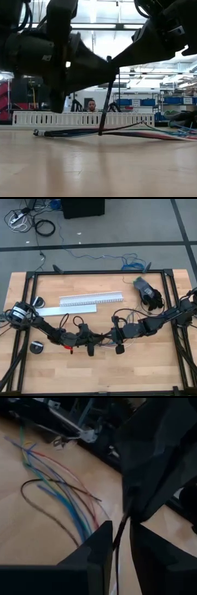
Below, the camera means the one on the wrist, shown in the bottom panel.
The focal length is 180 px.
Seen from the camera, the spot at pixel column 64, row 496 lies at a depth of 27.9 centimetres.
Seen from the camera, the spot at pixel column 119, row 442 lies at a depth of 14.7 centimetres.
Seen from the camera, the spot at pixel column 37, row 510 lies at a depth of 22.5 centimetres.
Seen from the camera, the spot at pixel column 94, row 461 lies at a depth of 47.3 centimetres.
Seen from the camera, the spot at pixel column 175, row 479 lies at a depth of 11.1 centimetres.
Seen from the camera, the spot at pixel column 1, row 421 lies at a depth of 36.7 centimetres.
